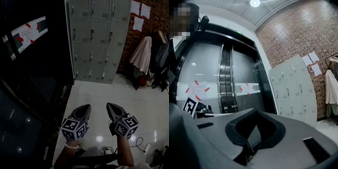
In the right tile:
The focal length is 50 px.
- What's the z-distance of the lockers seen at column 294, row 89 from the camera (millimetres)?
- Maybe 886 millimetres.
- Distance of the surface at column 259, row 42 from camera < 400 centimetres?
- Yes
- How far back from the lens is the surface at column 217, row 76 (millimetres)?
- About 727 millimetres.
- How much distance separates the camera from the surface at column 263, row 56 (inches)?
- That's 66.3 inches.
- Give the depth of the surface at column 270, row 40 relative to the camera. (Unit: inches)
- Roughly 67.0 inches.
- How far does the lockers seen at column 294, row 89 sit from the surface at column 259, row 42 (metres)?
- About 2.717 metres apart.
